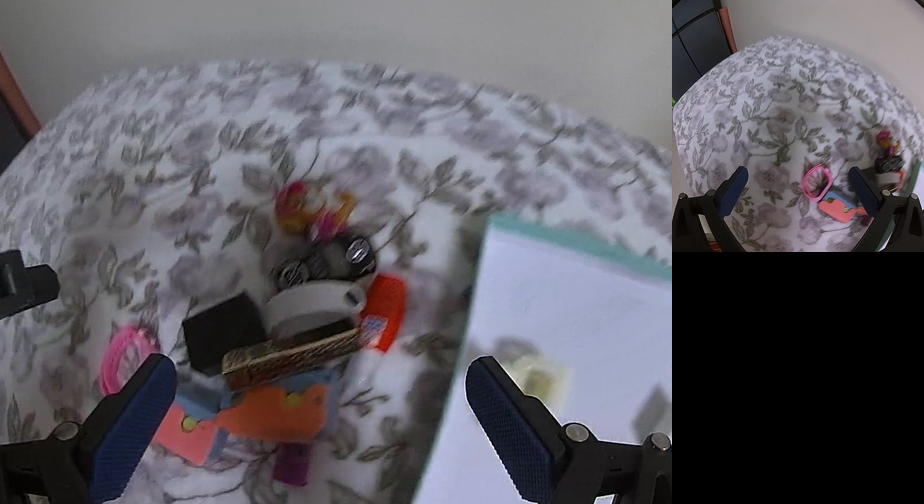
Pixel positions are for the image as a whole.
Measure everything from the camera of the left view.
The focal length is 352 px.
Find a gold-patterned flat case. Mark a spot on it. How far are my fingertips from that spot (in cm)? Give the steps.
Where the fingertips would meet: pixel (321, 350), depth ≈ 12.9 cm
Gold-patterned flat case: pixel (295, 354), depth ≈ 19.1 cm
Forward = object depth - fingertip depth = 19.1 - 12.9 = 6.2 cm
Right of the fingertips ≈ -1.4 cm
Down from the fingertips ≈ 2.0 cm
Straight-line distance = sqrt(forward^2 + right^2 + down^2) = sqrt(6.2^2 + (-1.4)^2 + 2.0^2) = 6.7 cm
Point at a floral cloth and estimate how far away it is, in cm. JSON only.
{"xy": [175, 172], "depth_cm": 35.5}
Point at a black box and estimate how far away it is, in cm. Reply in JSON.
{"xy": [224, 328], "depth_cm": 21.4}
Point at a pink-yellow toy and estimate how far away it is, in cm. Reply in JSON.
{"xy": [312, 206], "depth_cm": 25.6}
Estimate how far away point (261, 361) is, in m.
0.187
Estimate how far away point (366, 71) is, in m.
0.404
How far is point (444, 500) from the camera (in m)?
0.157
